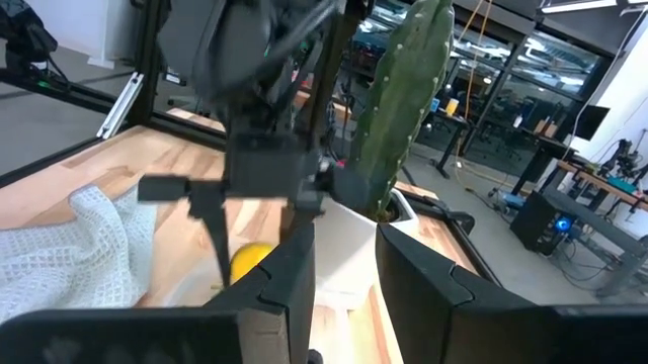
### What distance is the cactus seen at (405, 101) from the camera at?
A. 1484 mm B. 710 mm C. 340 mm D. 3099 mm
C

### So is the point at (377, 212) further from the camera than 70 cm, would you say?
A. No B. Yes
A

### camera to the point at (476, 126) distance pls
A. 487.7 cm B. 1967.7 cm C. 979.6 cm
A

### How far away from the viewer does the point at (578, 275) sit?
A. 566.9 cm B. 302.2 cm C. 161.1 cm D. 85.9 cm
B

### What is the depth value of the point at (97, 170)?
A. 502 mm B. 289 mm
A

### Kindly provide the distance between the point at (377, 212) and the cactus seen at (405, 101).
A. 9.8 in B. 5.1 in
B

